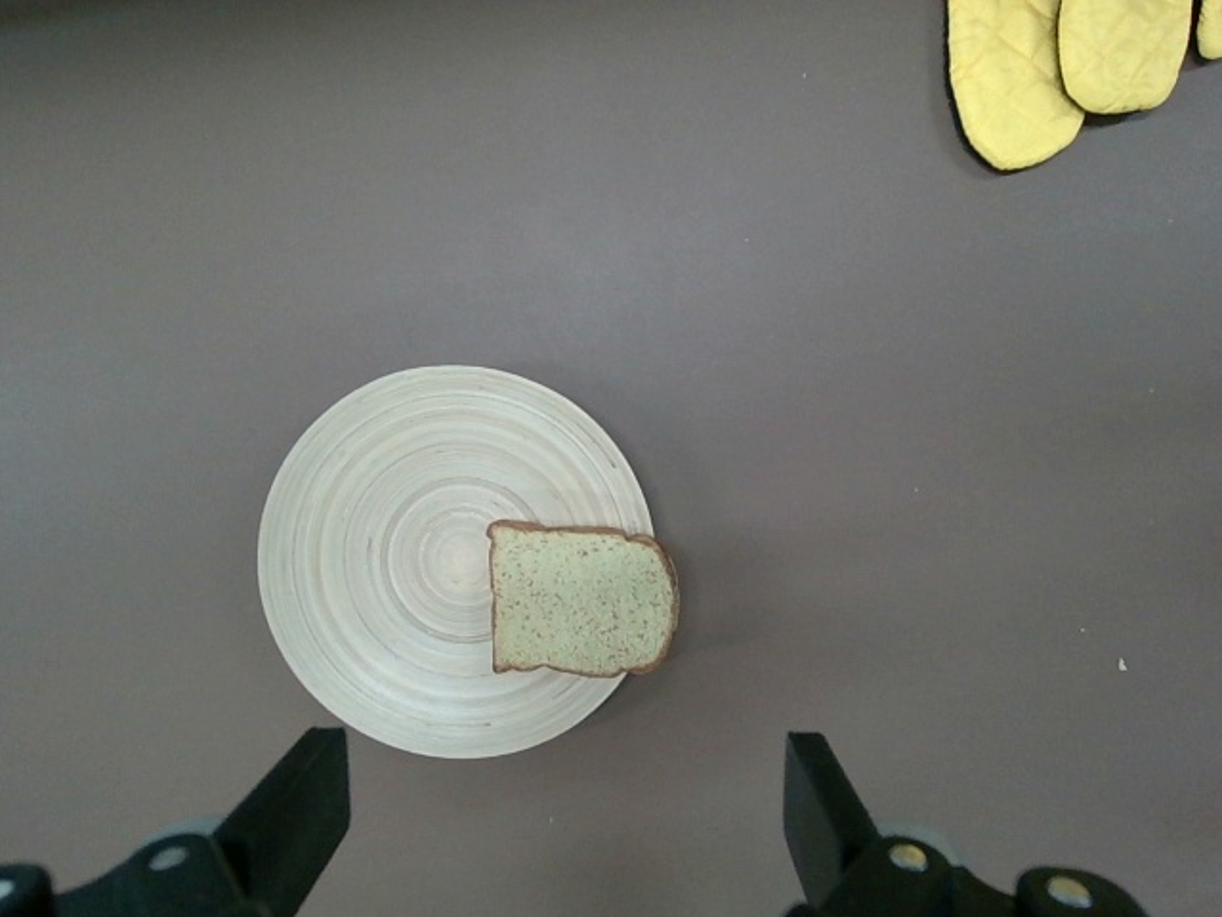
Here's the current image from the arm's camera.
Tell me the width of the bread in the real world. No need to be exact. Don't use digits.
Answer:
One hundred forty-three millimetres
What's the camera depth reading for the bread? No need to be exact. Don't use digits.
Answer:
Five hundred forty-three millimetres
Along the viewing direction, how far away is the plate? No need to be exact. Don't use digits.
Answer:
Five hundred seventy-nine millimetres
